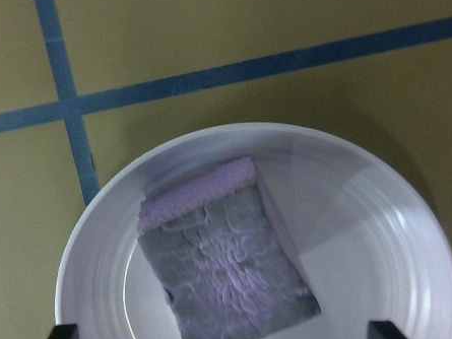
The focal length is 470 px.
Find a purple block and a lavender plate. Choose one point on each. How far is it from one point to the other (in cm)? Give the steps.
Purple block: at (226, 275), depth: about 18.8 cm
Lavender plate: at (403, 256), depth: about 23.5 cm
Offset in the image plane: about 9.3 cm
Depth offset = 23.5 - 18.8 = 4.7 cm
Straight-line distance = sqrt(offset in the image plane^2 + depth offset^2) = sqrt(9.3^2 + 4.7^2) = 10.4 cm
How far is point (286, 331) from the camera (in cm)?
25.4
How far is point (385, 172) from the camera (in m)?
0.215
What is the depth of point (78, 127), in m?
0.243
